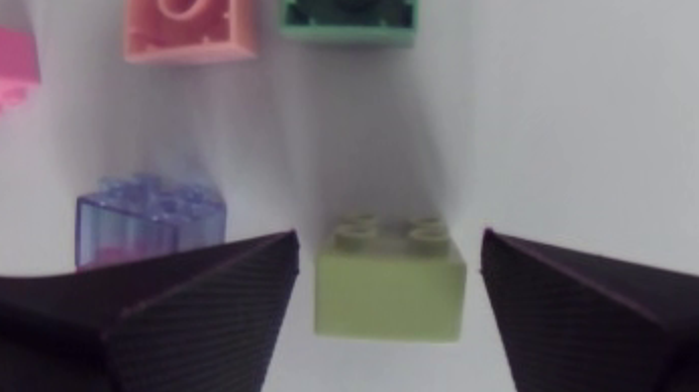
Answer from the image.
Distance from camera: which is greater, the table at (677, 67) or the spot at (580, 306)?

table at (677, 67)

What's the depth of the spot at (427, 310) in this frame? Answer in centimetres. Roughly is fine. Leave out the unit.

9

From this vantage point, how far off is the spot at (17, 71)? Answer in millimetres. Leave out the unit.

119

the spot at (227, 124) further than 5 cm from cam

Yes

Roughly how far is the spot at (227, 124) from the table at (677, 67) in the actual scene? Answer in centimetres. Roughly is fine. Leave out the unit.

14

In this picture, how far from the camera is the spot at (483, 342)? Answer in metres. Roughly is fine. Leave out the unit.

0.13

